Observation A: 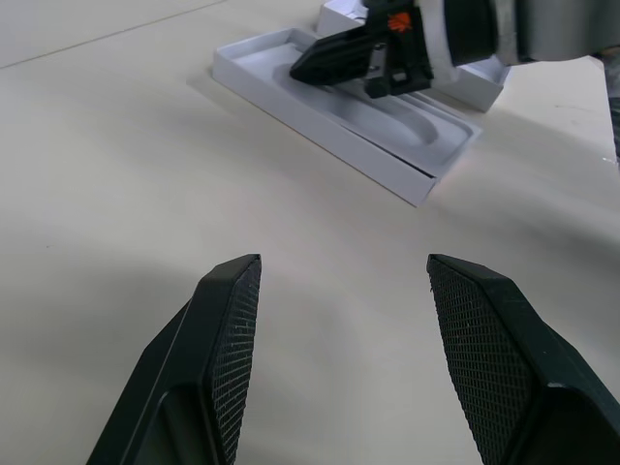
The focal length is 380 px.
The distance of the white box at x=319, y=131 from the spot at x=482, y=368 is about 18.8 centimetres.
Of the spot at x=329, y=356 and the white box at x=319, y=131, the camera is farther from the white box at x=319, y=131.
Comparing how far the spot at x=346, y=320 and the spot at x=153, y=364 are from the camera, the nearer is the spot at x=153, y=364.
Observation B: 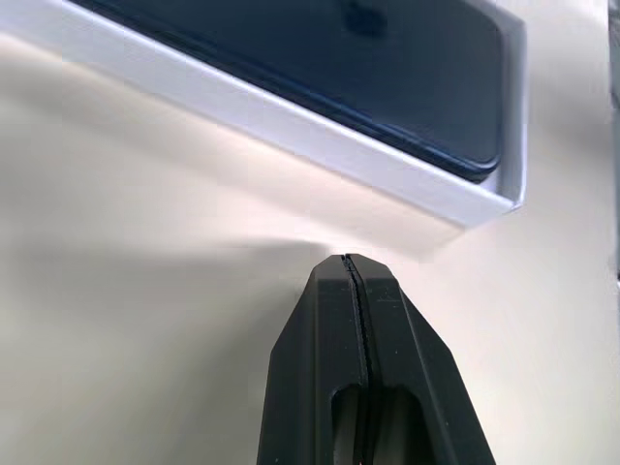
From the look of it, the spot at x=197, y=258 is 10.2 centimetres from the camera.
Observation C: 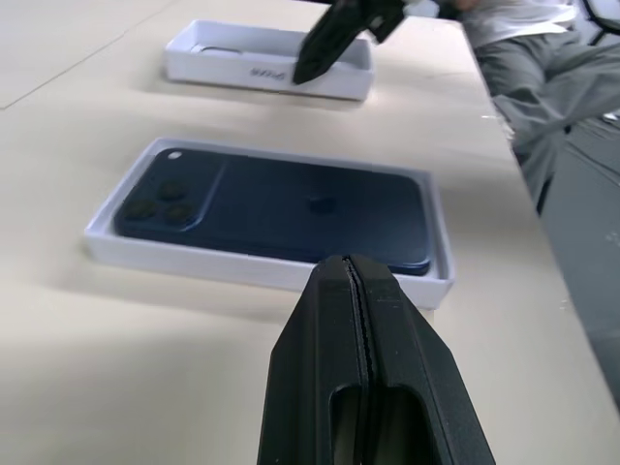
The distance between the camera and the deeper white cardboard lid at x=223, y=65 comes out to 32.1 centimetres.
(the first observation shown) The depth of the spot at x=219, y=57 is 25.1 centimetres.
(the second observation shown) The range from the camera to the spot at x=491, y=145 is 13.9 centimetres.
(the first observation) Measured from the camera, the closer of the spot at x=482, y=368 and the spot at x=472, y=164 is the spot at x=482, y=368.
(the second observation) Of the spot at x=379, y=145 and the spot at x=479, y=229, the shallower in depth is the spot at x=379, y=145.
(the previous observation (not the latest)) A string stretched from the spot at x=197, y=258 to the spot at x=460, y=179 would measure 8.6 centimetres.
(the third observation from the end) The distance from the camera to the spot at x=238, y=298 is 7.7 centimetres.
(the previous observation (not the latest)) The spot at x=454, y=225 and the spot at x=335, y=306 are 8.2 centimetres apart.
